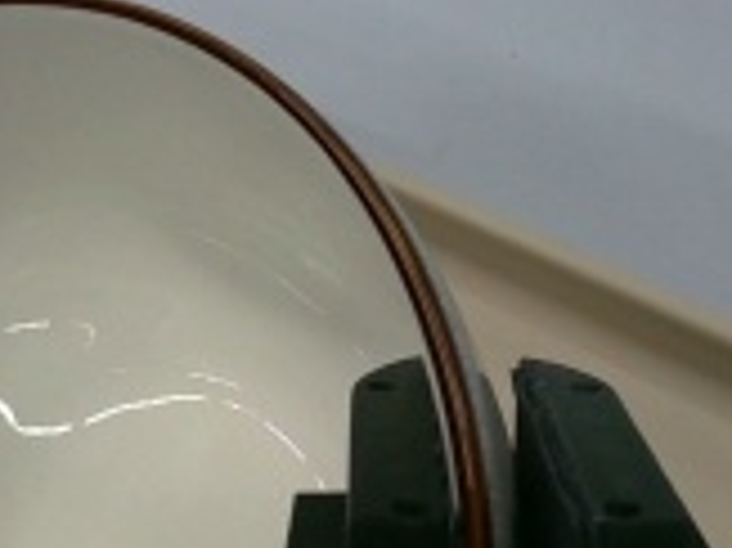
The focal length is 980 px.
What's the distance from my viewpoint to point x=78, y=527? 14.6 cm
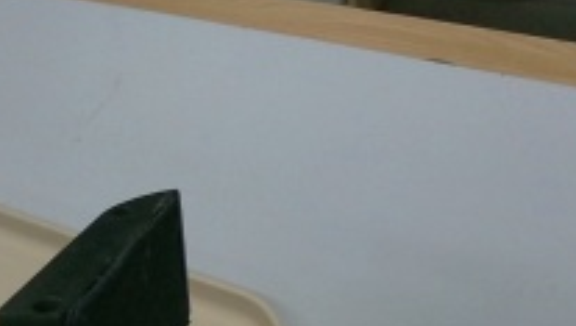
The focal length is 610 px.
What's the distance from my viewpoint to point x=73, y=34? 49.6 cm
